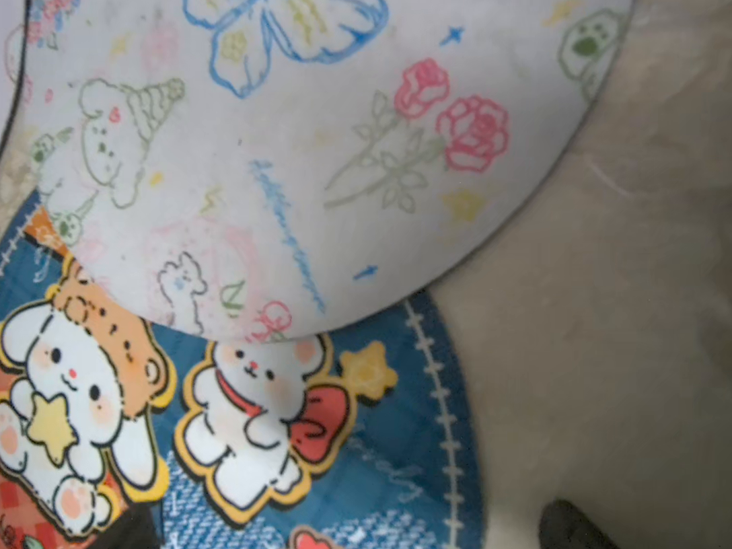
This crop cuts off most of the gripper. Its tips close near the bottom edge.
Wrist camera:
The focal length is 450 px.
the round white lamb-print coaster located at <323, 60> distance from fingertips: 10.6 cm
